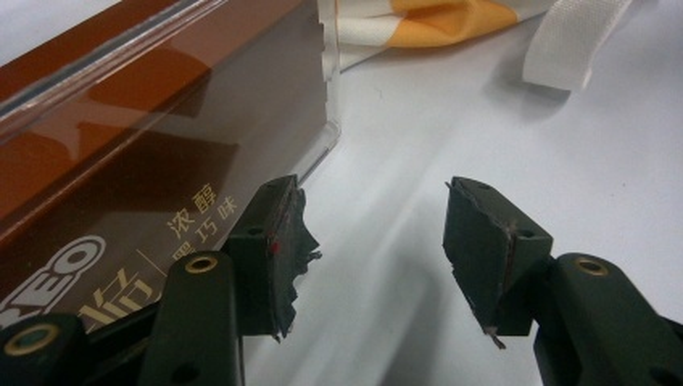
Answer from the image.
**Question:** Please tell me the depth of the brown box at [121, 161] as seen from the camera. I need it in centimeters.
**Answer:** 7.1 cm

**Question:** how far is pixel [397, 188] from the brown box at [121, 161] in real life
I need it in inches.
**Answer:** 3.7 in

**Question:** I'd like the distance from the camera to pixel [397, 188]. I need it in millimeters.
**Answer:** 136 mm

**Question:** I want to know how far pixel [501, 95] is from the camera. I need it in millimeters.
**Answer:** 166 mm

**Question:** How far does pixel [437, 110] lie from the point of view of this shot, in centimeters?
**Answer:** 16.1 cm

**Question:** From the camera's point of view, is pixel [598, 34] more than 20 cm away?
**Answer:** no

